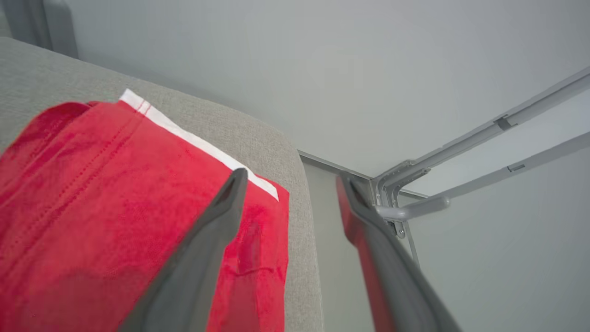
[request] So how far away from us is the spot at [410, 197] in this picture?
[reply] 82.4 cm
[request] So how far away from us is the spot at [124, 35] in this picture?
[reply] 43.8 cm
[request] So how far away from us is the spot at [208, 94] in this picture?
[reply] 57.0 cm
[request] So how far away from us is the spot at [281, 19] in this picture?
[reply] 43.5 cm
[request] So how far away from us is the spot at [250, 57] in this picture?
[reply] 49.6 cm
